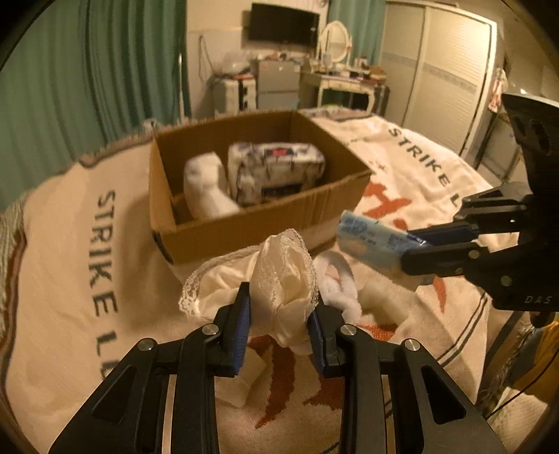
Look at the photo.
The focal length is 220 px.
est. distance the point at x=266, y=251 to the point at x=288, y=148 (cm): 19.3
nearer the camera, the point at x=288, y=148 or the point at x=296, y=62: point at x=288, y=148
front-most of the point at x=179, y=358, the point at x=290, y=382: point at x=179, y=358
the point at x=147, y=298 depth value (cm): 21.6
